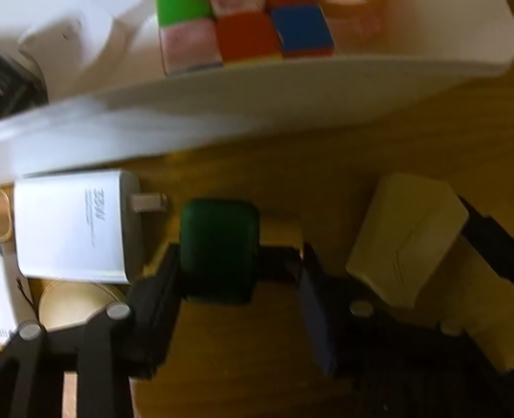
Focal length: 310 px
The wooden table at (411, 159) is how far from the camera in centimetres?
14.2
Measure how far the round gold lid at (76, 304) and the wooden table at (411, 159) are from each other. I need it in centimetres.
17.6
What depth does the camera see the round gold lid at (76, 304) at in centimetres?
11.7
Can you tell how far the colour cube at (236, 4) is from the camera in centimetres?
8.1
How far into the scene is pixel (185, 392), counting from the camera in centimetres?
13.4
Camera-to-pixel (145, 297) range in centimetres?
8.4
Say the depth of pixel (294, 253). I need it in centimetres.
10.8
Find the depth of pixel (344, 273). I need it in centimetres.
13.9
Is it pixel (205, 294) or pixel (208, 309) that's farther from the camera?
pixel (208, 309)
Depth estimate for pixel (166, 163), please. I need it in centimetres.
13.3
